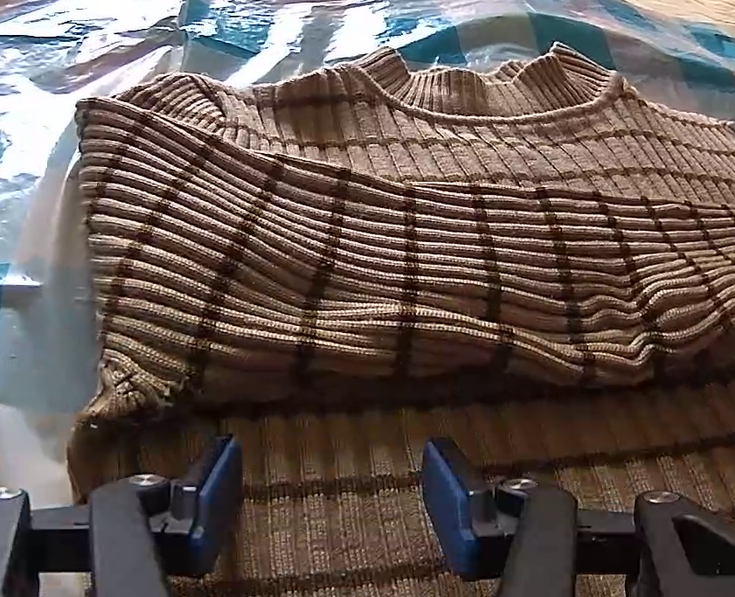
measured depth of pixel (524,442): 19 centimetres
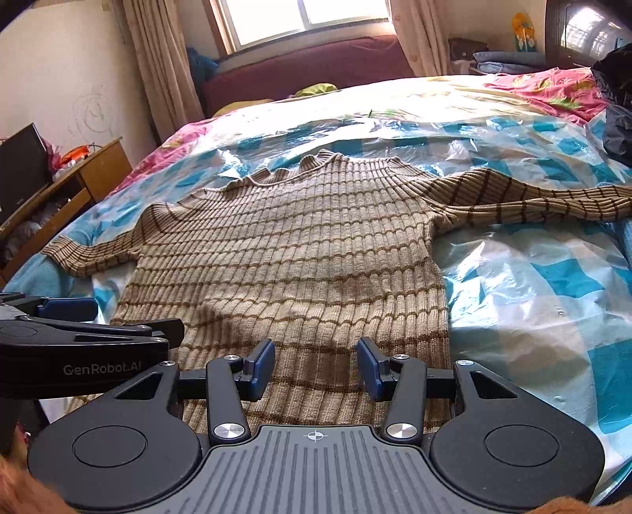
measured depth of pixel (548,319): 15 centimetres
